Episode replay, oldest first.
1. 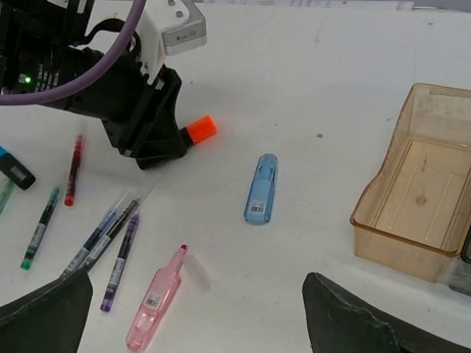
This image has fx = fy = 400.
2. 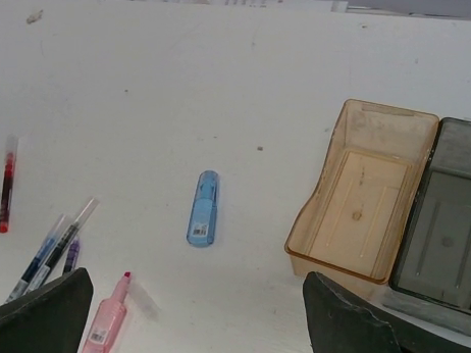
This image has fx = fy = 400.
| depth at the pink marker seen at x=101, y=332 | 38.1cm |
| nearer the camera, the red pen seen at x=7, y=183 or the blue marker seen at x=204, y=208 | The blue marker |
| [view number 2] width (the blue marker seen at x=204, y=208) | 2.6cm |
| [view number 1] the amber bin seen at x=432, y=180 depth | 38.1cm |
